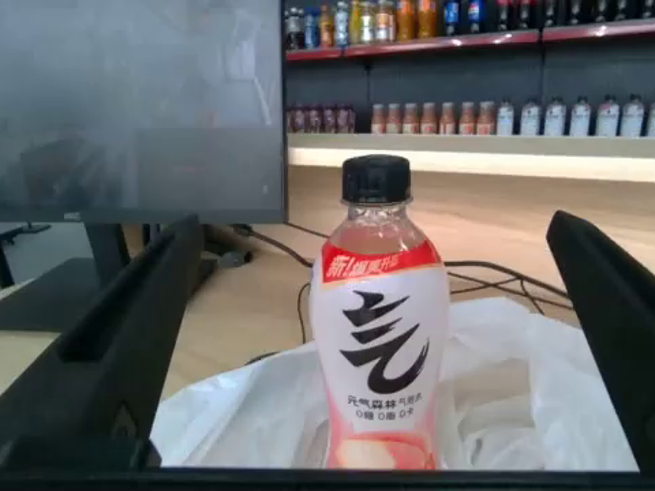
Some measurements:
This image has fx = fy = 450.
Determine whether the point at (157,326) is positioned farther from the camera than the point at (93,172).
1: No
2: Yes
1: No
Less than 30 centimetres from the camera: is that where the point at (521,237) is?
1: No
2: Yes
1: No
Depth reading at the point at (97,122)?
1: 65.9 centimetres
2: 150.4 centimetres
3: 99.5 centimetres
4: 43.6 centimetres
4: 43.6 centimetres
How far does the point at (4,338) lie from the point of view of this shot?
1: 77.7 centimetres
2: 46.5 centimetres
2: 46.5 centimetres
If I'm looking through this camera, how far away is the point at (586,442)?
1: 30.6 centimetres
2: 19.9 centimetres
2: 19.9 centimetres
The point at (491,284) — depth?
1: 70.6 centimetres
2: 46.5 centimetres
2: 46.5 centimetres
